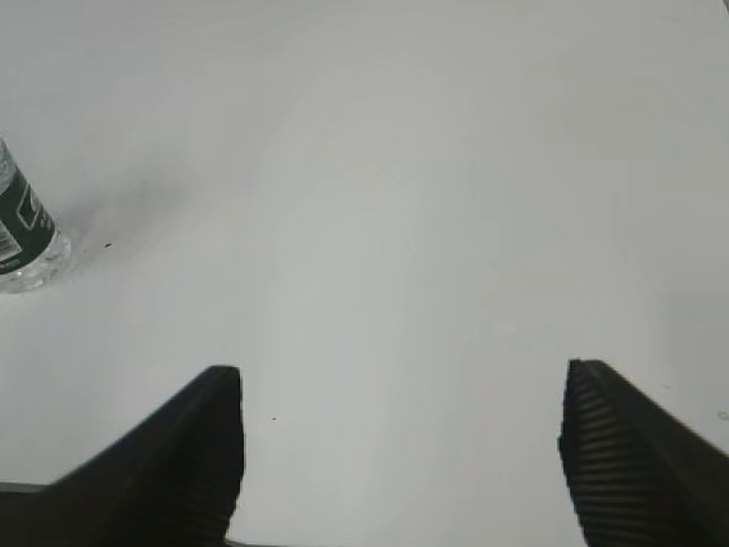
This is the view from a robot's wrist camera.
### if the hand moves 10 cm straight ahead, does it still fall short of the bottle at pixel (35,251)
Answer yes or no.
yes

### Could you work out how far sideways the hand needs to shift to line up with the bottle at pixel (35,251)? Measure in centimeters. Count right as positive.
-22.4

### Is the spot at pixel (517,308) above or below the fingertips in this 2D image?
above

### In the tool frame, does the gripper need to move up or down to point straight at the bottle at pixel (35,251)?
down

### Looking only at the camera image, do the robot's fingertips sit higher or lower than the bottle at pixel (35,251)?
lower

